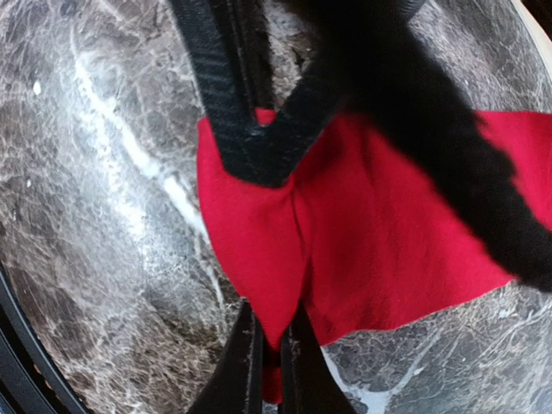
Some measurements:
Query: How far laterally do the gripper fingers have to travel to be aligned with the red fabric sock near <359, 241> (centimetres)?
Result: Centering the tool tip on the red fabric sock near <359, 241> calls for a sideways translation of 2.8 centimetres to the right.
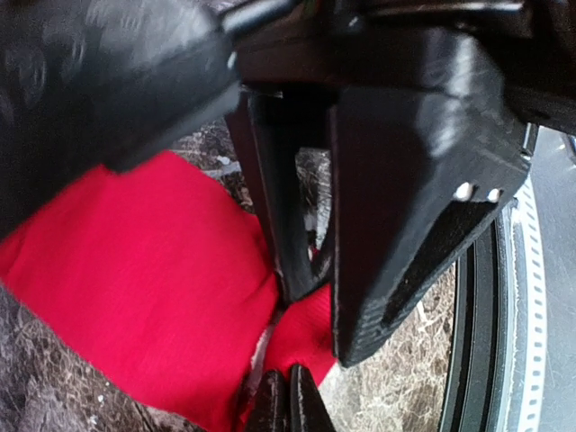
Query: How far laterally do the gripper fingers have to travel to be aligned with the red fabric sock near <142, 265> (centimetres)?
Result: Centering the tool tip on the red fabric sock near <142, 265> calls for a sideways translation of 4.7 centimetres to the left.
